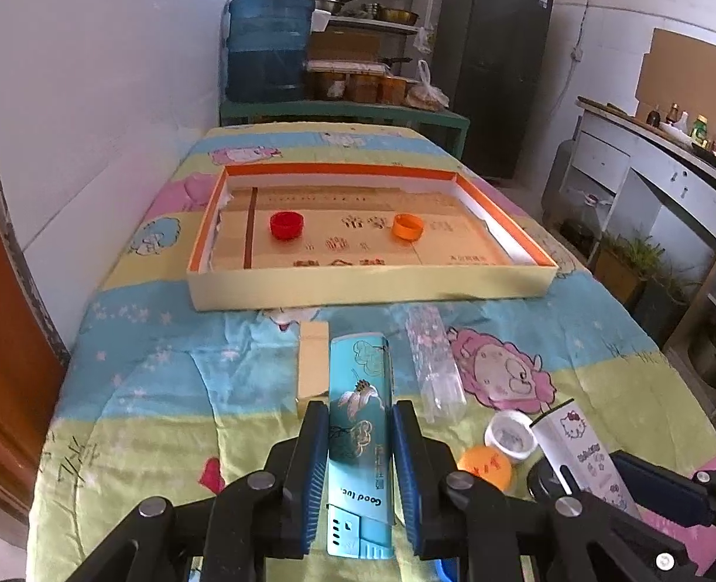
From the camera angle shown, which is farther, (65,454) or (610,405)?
(610,405)

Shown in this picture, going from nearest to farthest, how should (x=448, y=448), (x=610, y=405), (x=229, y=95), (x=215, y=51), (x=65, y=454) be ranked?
(x=448, y=448) < (x=65, y=454) < (x=610, y=405) < (x=215, y=51) < (x=229, y=95)

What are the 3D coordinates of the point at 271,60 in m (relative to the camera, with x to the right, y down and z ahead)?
(-0.264, -0.717, 0.924)

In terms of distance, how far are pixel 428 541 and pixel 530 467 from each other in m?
0.142

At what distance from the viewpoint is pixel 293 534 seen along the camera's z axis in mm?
62

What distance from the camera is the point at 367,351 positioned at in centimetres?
13.4

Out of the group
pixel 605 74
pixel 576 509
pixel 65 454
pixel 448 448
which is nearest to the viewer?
pixel 576 509

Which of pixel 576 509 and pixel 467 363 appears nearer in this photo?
pixel 576 509

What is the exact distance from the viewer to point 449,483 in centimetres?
7.4

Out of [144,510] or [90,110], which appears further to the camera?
[90,110]

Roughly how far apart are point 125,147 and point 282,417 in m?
0.331

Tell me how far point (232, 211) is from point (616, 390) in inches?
14.98

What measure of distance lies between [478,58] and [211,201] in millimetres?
2090

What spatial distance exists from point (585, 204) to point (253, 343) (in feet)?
5.529

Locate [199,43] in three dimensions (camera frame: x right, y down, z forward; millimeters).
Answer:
(-329, -527, 570)

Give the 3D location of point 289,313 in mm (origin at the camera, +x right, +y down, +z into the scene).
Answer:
(-47, 15, 242)

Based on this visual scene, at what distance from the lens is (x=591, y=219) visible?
1386mm

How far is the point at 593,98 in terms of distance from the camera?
160.2cm

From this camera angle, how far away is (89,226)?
240 millimetres

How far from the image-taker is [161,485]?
0.450 ft

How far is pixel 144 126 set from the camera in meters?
0.351

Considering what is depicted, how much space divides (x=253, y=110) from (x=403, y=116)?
47.0 cm

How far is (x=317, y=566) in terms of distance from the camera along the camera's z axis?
12.1cm
